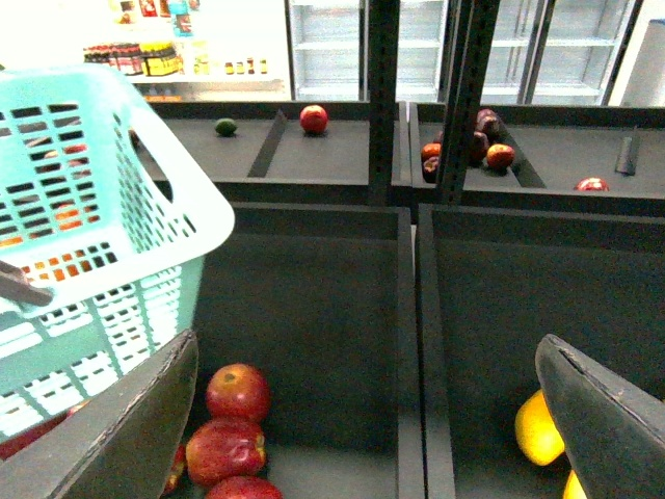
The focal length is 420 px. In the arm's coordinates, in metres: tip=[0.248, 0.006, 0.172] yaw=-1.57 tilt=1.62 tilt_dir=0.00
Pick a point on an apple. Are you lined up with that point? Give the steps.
Apple: at (224, 449)
Going straight down, the gripper lands: below the picture
Offset right in the picture ≈ -0.136 m
Offset up in the picture ≈ 0.224 m
Picture right, in the arm's axes = (cos(yaw), sin(yaw)) = (cos(-1.57), sin(-1.57)) = (0.001, -1.000)
Picture up, in the arm's axes = (-sin(yaw), cos(yaw)) = (1.000, 0.001)
Move = offset right · picture right + offset up · picture up = -0.136 · (0.001, -1.000) + 0.224 · (1.000, 0.001) = (0.224, 0.136) m
Goal = tip + move = (0.248, 0.006) + (0.224, 0.136) = (0.472, 0.142) m
Length of the move = √(0.224² + 0.136²) = 0.262 m
Lined up (within 0.02 m)? 0.262 ≥ 0.02, so no
